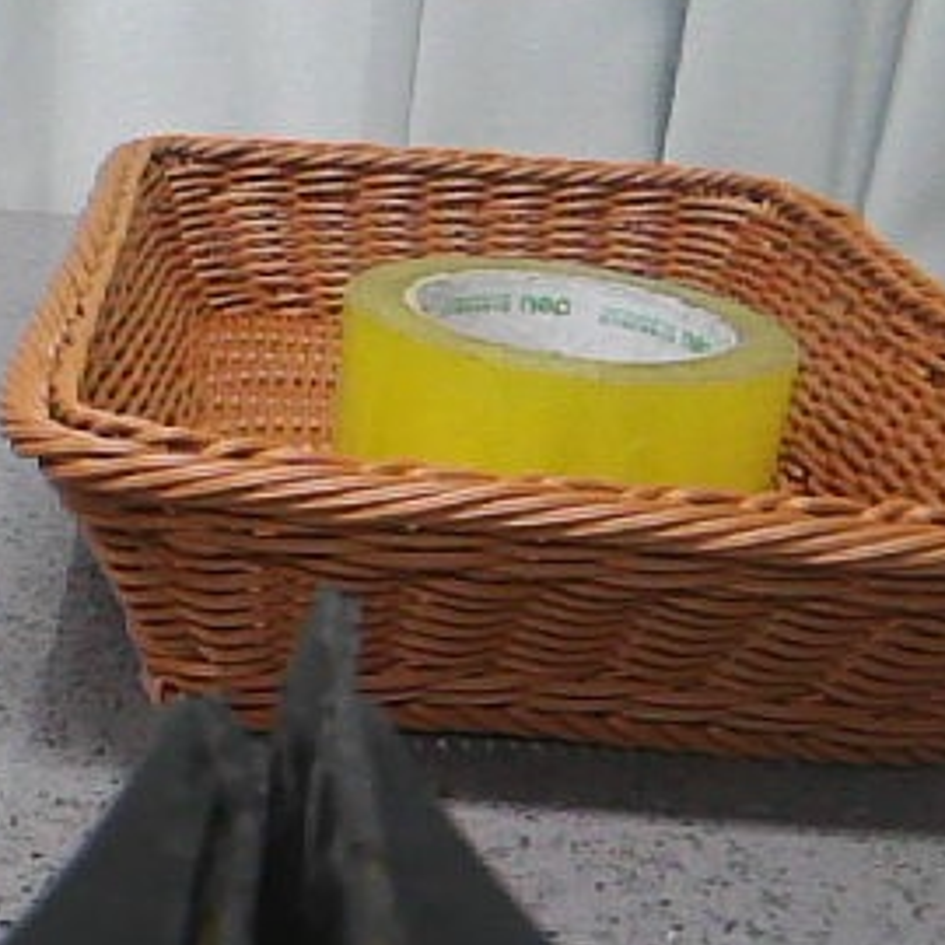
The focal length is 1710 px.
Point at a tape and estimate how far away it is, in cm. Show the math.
Pixel: (516, 369)
Edges: (343, 355), (794, 384)
Apparent size = √((794 - 343)² + (384 - 355)²) = 452 px
Real size ≈ 10.4 cm
Depth = focal length × real size / apparent size = 1710 × 10.4 / 452 = 39.3 cm
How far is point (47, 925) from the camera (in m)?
0.09
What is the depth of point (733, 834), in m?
0.32
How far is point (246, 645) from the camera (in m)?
0.32
